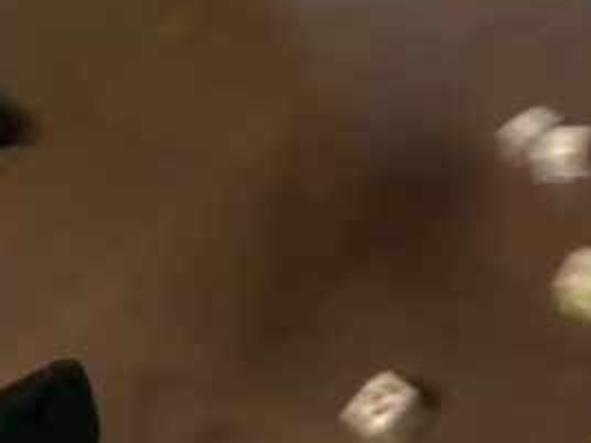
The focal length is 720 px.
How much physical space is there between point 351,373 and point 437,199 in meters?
0.165

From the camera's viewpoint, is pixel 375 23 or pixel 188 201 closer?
pixel 188 201

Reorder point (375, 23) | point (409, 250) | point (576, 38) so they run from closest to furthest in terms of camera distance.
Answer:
point (409, 250)
point (576, 38)
point (375, 23)

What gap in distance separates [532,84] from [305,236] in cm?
25.1

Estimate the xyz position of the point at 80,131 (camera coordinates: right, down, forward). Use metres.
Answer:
(-0.272, -0.120, 0.990)

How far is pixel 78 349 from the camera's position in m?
0.691

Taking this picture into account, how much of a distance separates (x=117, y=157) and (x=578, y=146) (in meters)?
0.566

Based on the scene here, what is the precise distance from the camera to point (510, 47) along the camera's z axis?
68.7 centimetres

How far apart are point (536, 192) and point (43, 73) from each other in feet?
2.380

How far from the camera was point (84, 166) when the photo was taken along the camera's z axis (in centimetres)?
92.0

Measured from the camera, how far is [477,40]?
719mm

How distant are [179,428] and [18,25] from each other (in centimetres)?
63.6

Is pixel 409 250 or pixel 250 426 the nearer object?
pixel 250 426

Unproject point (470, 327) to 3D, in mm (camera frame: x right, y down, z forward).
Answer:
(124, 75, 501)

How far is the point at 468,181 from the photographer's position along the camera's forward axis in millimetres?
593

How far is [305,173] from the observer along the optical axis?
70.9cm

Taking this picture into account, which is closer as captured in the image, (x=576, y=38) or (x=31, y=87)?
(x=576, y=38)

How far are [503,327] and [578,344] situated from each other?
0.054 metres

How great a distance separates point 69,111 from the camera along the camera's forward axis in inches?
41.37

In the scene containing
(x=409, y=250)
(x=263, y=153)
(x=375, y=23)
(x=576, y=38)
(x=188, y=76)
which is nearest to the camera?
(x=409, y=250)

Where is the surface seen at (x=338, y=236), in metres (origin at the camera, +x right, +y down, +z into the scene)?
(0.039, 0.013, 0.627)

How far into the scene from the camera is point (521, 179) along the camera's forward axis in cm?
56.6

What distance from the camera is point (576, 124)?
1.887 feet
